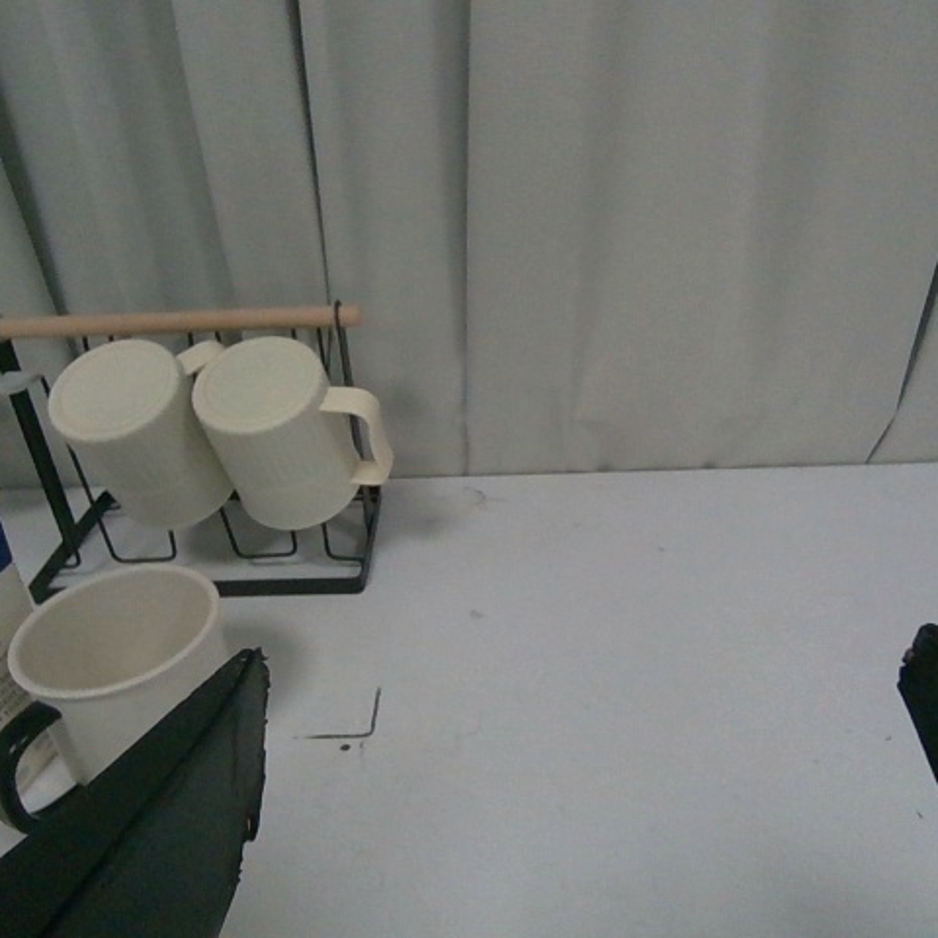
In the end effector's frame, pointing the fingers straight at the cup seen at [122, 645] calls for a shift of 20.3 cm to the left and 21.2 cm down.
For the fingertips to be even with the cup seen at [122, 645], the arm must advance 23.4 cm.
